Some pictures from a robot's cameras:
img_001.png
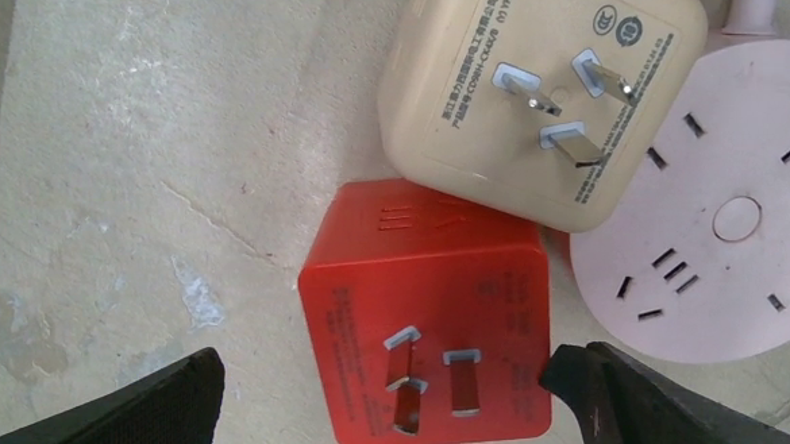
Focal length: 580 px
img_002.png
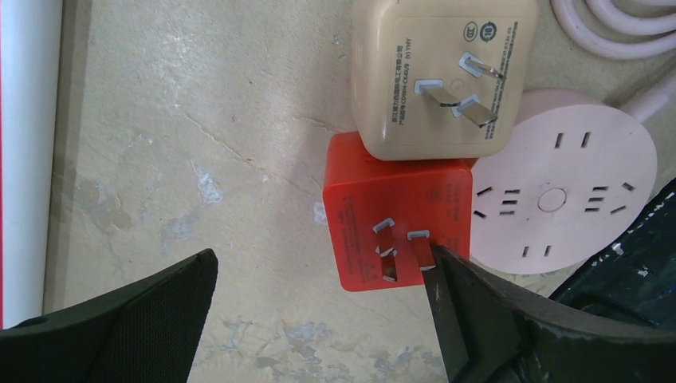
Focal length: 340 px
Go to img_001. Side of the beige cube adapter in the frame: right.
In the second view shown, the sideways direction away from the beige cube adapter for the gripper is left.
